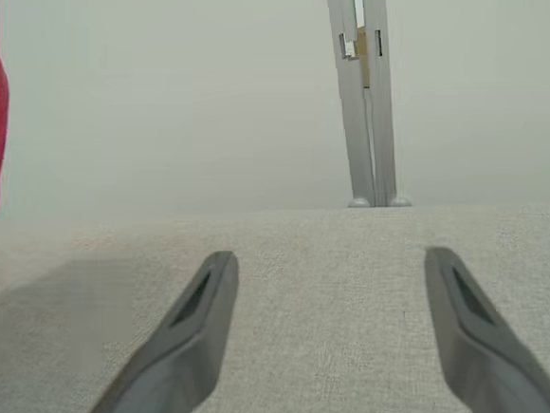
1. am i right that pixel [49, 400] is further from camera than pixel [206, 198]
No.
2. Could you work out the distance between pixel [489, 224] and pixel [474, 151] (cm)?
33.7
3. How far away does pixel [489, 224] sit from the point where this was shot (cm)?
39.8
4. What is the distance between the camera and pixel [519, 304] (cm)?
29.3
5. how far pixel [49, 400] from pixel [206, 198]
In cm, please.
60.5
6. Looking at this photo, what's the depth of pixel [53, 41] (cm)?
83.7
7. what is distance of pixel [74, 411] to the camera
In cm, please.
29.1
